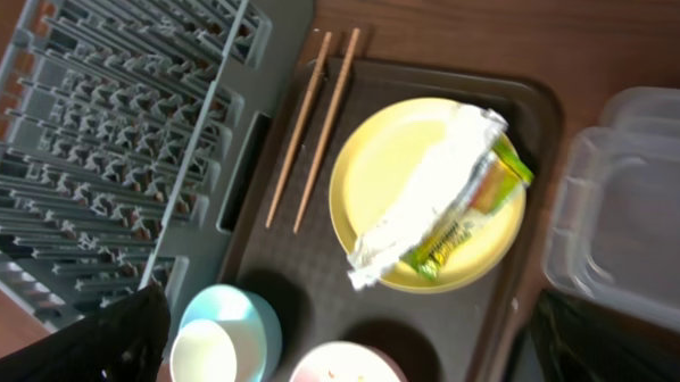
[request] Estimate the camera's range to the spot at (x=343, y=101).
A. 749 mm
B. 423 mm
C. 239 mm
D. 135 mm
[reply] B
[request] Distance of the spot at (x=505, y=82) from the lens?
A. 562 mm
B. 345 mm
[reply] B
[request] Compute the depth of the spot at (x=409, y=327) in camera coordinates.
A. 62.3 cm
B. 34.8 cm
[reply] B
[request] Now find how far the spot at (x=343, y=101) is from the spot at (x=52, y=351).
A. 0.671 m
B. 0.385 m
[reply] B
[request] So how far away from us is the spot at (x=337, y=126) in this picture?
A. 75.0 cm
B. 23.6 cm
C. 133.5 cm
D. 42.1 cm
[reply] D
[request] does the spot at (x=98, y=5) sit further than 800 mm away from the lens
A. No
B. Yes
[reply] A
